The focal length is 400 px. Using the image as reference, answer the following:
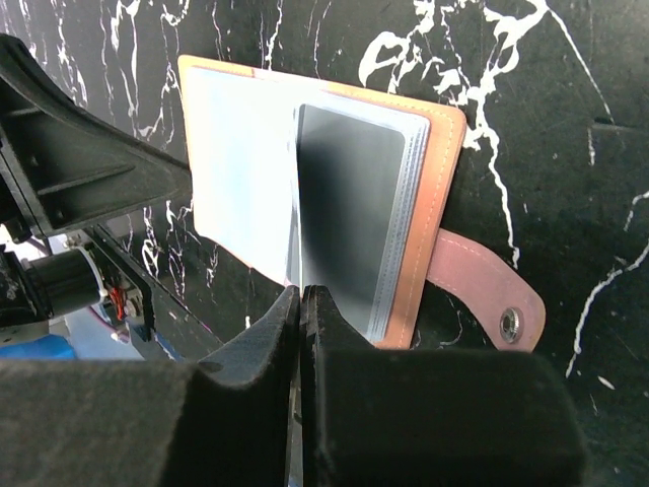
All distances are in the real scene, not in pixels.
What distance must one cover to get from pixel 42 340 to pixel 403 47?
32.17 inches

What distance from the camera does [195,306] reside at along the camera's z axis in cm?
30.4

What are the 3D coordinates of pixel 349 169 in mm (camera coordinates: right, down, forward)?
(9, -29, 147)

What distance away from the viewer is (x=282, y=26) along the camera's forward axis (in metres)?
0.165

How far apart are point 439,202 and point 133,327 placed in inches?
15.12

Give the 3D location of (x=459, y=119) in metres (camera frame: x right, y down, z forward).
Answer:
(0.042, -0.040, 0.125)

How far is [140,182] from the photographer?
226mm

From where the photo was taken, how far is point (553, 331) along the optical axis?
0.416 feet

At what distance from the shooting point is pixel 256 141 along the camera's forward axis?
17.9 centimetres

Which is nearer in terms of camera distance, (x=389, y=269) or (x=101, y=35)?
(x=389, y=269)

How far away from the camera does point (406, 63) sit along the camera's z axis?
0.438 feet

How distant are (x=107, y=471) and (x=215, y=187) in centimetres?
20.0

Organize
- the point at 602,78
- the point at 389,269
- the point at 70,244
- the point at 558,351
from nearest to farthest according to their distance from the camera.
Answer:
the point at 602,78, the point at 558,351, the point at 389,269, the point at 70,244

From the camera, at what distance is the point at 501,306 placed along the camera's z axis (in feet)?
0.438

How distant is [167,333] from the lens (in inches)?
14.59

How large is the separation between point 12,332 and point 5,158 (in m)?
0.231

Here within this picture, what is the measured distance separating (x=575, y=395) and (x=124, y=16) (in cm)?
30.9

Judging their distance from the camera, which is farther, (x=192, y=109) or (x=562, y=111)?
(x=192, y=109)

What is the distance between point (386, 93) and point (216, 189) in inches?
4.43

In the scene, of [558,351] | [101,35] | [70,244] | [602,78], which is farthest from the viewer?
[70,244]

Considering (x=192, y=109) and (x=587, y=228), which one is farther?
(x=192, y=109)

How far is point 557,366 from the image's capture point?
12.9cm

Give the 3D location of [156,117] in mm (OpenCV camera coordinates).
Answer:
(-110, -85, 258)
